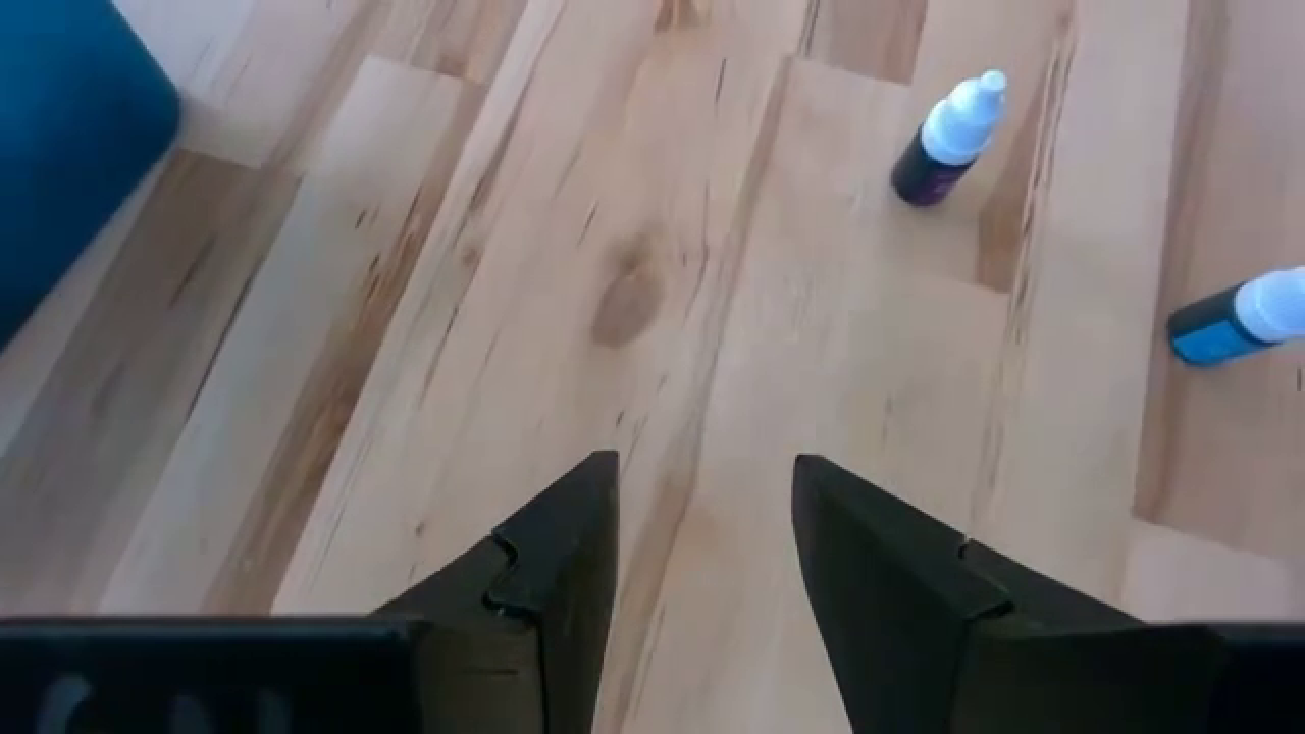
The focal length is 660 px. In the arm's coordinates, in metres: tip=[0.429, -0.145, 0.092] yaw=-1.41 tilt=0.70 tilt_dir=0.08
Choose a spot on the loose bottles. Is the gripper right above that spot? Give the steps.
Loose bottles: pixel (943, 149)
Spot straight below the gripper: (676, 537)
Offset right in the picture ~ 0.072 m
Offset up in the picture ~ 0.101 m
Picture right, in the arm's axes = (cos(yaw), sin(yaw)) = (cos(-1.41), sin(-1.41)) = (0.160, -0.987)
Picture up, in the arm's axes = (-sin(yaw), cos(yaw)) = (0.987, 0.160)
Move = offset right * picture right + offset up * picture up = 0.072 * (0.160, -0.987) + 0.101 * (0.987, 0.160) = (0.111, -0.055) m
Goal = tip + move = (0.429, -0.145) + (0.111, -0.055) = (0.540, -0.200) m
Length of the move = sqrt(0.111**2 + (-0.055)**2) = 0.124 m
Lined up (within 0.02 m)? 0.124 >= 0.02, so no
